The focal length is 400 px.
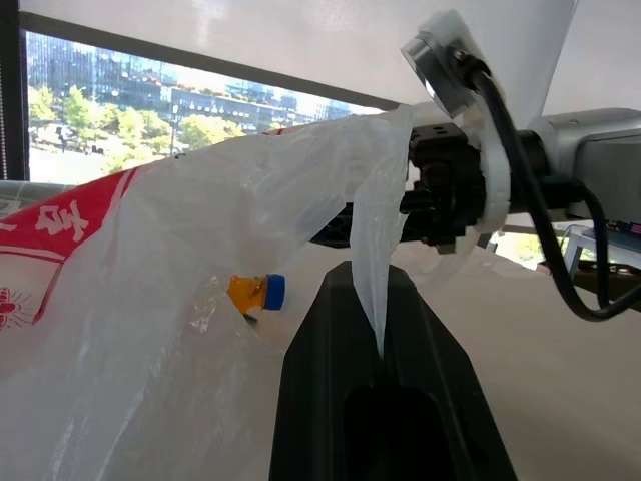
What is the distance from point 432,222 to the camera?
8.77 inches

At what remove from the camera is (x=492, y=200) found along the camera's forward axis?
20.7 cm

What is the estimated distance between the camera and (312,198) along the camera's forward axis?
0.373 ft

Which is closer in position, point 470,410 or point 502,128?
point 470,410

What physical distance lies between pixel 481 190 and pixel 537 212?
38 mm

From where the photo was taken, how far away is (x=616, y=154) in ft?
0.67

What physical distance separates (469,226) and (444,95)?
0.246 ft

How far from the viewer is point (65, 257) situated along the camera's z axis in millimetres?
153

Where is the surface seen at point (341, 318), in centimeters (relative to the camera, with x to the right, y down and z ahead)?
(0.3, 1.3, 6.8)

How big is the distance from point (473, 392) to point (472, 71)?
166mm

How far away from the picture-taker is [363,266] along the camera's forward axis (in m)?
0.08

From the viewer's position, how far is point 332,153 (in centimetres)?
11.5

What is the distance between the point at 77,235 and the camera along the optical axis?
6.05 inches

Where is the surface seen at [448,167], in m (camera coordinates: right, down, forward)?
(0.068, -0.040, 0.211)

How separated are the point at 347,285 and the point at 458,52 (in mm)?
158

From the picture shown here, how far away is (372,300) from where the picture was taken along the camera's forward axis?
7.1cm

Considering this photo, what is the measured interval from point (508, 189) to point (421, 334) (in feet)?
0.54

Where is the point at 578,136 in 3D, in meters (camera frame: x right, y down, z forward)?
(0.142, -0.058, 0.216)

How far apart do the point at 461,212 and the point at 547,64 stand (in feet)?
2.88

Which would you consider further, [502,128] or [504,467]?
[502,128]
